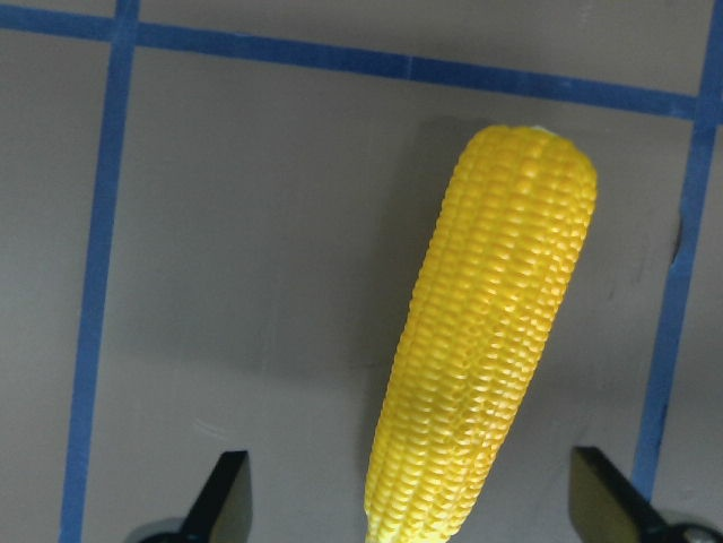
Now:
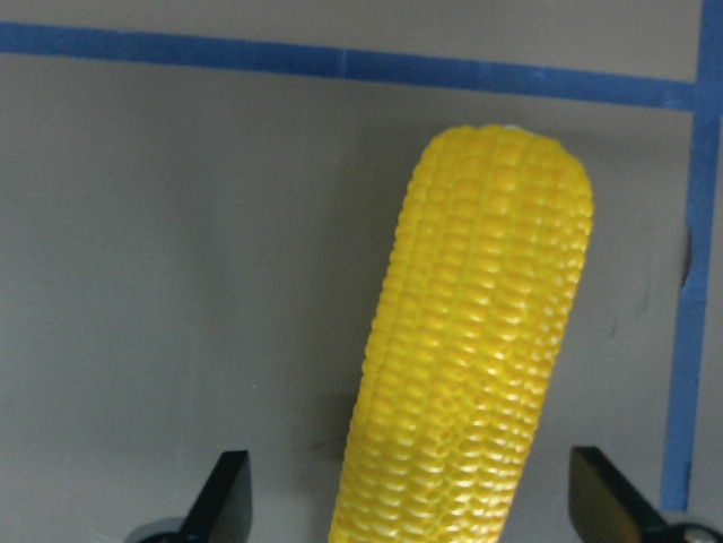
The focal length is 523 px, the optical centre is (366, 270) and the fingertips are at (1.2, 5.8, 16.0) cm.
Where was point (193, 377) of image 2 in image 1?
[277, 308]
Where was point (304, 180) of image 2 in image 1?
[372, 159]
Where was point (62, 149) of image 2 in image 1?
[188, 125]
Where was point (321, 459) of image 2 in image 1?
[370, 375]
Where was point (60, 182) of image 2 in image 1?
[185, 150]
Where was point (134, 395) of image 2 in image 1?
[232, 318]
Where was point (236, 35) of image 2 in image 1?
[327, 42]
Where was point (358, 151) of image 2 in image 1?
[417, 138]
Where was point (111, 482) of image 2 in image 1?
[211, 381]
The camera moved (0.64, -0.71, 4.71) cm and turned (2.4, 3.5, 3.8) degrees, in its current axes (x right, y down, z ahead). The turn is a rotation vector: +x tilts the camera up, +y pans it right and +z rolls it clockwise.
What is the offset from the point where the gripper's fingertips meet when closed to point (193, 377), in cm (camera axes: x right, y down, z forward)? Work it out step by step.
In image 1: (277, 308)
Lens distortion: small
With the camera's turn undone = (277, 308) rotated by (-2.4, -3.5, -3.8) degrees = (247, 338)
Shift in x = 247 - 193 = 54 px
Pixels from centre = 247 - 366 = -119 px
Depth = (focal length · move right - pixels from centre · move ahead) / shift = (523 · 0.64 - (-119) · 4.71) / 54 = (334.72 - (-560.49)) / 54 = 895.21 / 54 = 16.6 cm
Right of the camera = (x - centre x) · depth / focal length = (193 - 366) · 16.6 / 523 = -5.5 cm
Down from the camera = (y - centre y) · depth / focal length = (377 - 270) · 16.6 / 523 = 3.4 cm
From the fingertips = (right, down, depth) - fingertips = (-5.5, 3.4, 16.6) - (1.2, 5.8, 16.0) = (-6.7, -2.4, 0.6) cm
Between the fingers? no
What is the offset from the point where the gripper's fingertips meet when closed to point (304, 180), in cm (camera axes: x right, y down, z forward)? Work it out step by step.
In image 1: (372, 159)
Lens distortion: small
With the camera's turn undone = (372, 159) rotated by (-2.4, -3.5, -3.8) degrees = (334, 182)
Shift in x = 334 - 304 = 30 px
Pixels from centre = 334 - 366 = -32 px
Depth = (focal length · move right - pixels from centre · move ahead) / shift = (523 · 0.64 - (-32) · 4.71) / 30 = (334.72 - (-150.72)) / 30 = 485.44 / 30 = 16.2 cm
Right of the camera = (x - centre x) · depth / focal length = (304 - 366) · 16.2 / 523 = -1.9 cm
Down from the camera = (y - centre y) · depth / focal length = (180 - 270) · 16.2 / 523 = -2.8 cm
From the fingertips = (right, down, depth) - fingertips = (-1.9, -2.8, 16.2) - (1.2, 5.8, 16.0) = (-3.1, -8.6, 0.2) cm
Between the fingers? no
